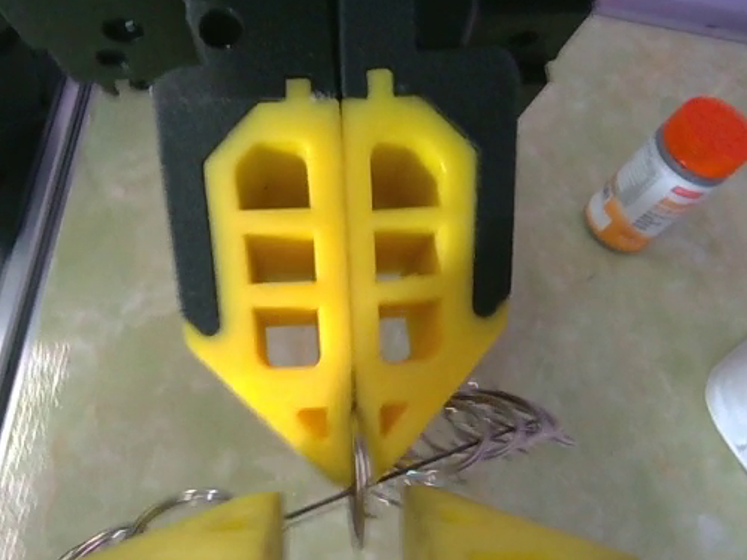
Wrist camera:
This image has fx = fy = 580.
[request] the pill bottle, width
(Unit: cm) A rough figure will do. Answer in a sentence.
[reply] The pill bottle is approximately 5 cm in width.
